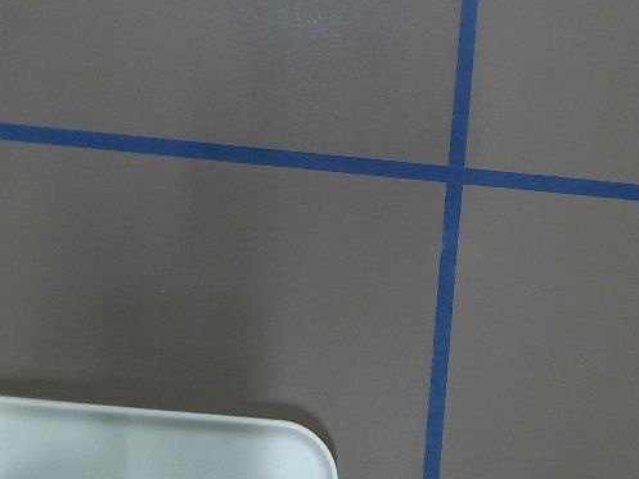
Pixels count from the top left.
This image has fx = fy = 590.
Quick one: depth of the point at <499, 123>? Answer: About 35.7cm.
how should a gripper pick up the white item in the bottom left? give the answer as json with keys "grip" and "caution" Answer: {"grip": "pinch the rim along an edge", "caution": "most of it is out of view, so move the camera to see the rest first"}
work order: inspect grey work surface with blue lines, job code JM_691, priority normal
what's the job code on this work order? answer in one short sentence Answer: the job code is JM_691.
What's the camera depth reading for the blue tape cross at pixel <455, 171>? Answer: About 35.5cm.
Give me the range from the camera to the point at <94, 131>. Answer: About 34.9cm.
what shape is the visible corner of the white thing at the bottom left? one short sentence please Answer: its visible corner is rounded.
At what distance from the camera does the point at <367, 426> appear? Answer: About 35.1cm.
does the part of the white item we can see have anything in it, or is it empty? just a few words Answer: the visible part looks empty
